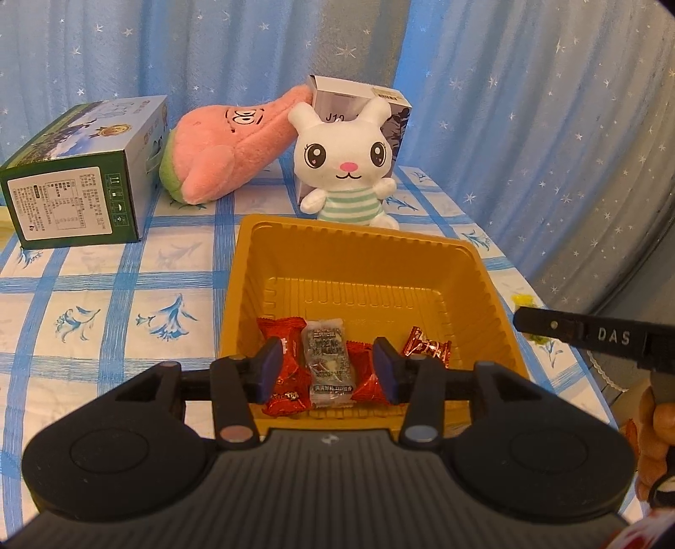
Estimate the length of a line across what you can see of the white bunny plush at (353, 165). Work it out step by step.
True size ≈ 11.8 cm
Edge pixels: (294, 169), (391, 163)
Size in pixels = √((391 - 294)² + (169 - 163)²) = 97 px
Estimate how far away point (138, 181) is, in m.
0.323
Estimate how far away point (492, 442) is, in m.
0.052
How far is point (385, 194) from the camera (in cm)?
38.7
